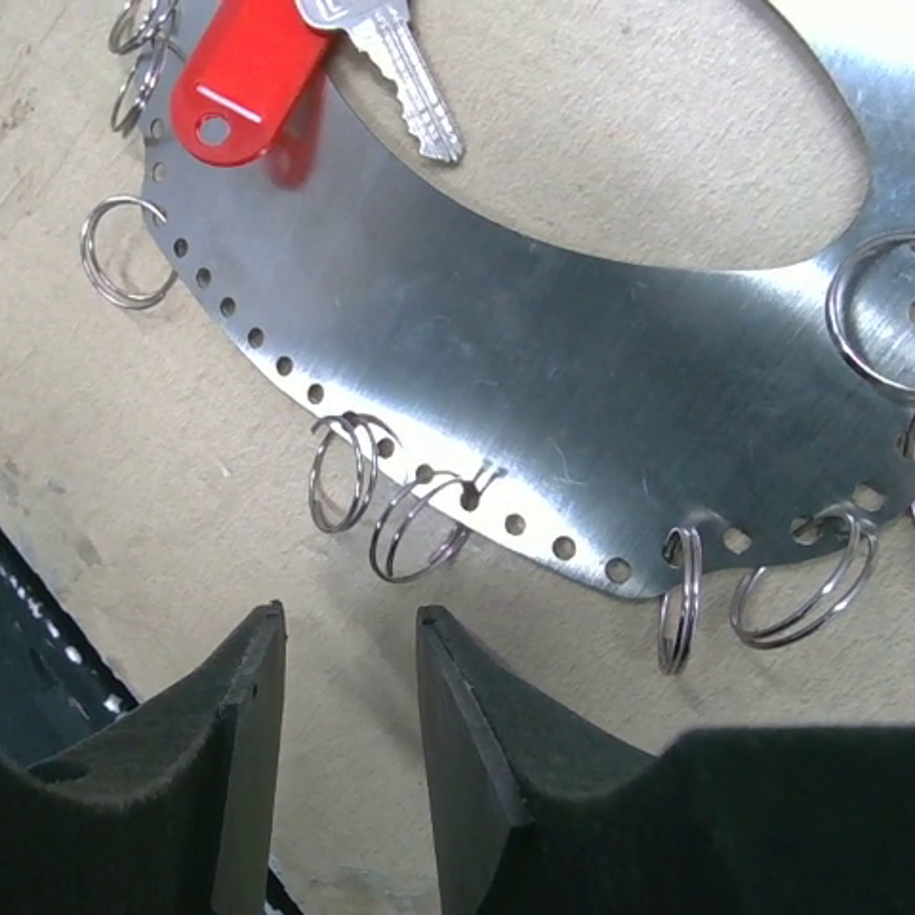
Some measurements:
Prompt: Determine whether the silver key at x=427, y=119 is positioned to the right of the gripper in the frame.
A: No B: Yes
Response: B

Prompt: left or right of the jaws: the red-tagged key at x=260, y=48
A: left B: right
Response: A

Prompt: How much more forward travel do the fingers need to be level with the red-tagged key at x=260, y=48?
A: 15.4 cm B: 8.5 cm
Response: B

Prompt: How much more must the gripper move forward for its fingers to be level with the silver key at x=427, y=119?
A: 4.6 cm B: 7.2 cm
Response: B

